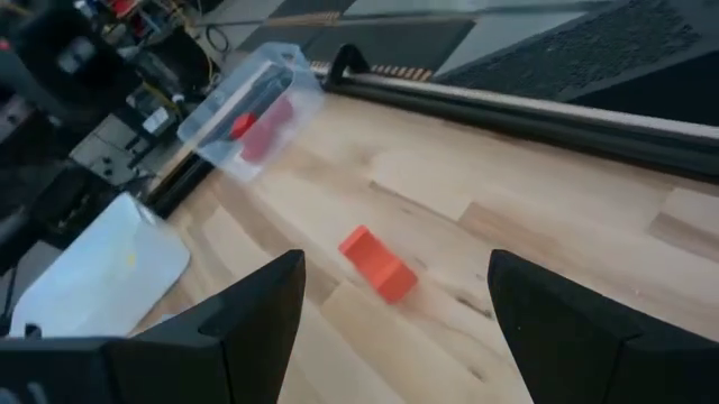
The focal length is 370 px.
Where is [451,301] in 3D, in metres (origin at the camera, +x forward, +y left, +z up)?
(0.265, -0.063, -0.071)

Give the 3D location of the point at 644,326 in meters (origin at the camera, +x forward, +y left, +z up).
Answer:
(0.061, -0.048, -0.021)

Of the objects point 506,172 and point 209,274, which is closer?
point 506,172

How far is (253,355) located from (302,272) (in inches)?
1.33

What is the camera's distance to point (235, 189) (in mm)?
515

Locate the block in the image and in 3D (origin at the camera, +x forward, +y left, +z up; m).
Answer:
[376, 264], at (0.300, -0.010, -0.050)

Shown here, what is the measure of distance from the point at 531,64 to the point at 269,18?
3864 millimetres

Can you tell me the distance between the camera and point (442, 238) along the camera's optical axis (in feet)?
0.99

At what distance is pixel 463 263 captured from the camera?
27.8 cm

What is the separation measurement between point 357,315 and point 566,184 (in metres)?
0.19

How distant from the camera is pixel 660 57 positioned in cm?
61.5

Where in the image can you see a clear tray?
(253, 112)

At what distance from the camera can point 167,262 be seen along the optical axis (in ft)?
1.44

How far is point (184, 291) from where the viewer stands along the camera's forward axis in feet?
1.43

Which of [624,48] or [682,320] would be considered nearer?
[682,320]

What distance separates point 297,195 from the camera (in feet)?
1.42

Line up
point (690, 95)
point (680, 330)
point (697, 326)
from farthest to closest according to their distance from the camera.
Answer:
point (690, 95) → point (697, 326) → point (680, 330)

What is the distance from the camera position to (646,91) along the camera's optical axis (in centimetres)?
59.3

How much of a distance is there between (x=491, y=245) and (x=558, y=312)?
0.21 metres
